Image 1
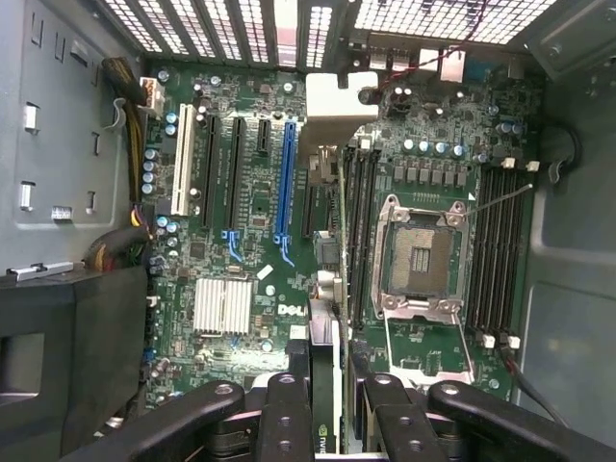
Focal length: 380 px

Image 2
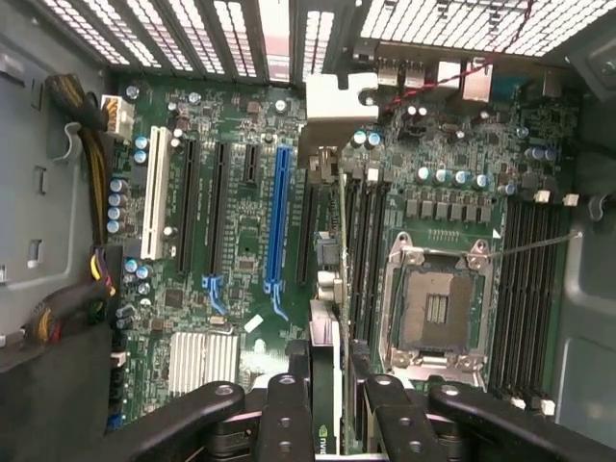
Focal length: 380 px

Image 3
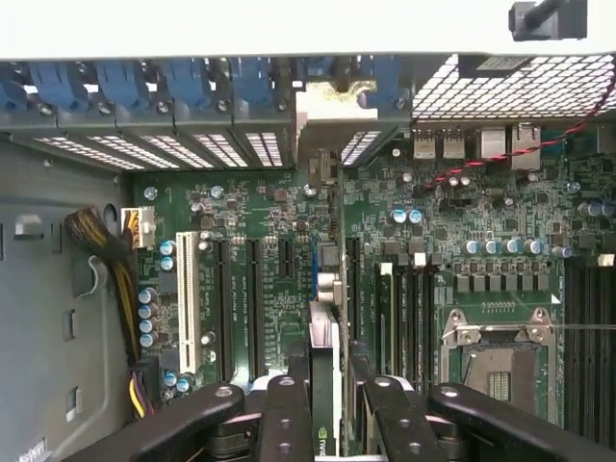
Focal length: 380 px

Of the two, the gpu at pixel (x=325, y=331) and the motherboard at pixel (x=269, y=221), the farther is the motherboard.
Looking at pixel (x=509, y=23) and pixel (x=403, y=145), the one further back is pixel (x=403, y=145).
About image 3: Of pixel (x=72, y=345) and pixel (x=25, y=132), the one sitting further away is pixel (x=72, y=345).
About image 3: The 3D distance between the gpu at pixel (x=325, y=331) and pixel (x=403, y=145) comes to 0.14 m.
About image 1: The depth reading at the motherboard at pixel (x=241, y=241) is 0.31 m.
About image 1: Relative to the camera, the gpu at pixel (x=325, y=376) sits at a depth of 0.14 m.
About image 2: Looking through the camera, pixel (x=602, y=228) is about 0.25 m away.
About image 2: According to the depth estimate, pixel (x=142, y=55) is 0.23 m from the camera.
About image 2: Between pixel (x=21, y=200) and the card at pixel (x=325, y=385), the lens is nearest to the card at pixel (x=325, y=385).
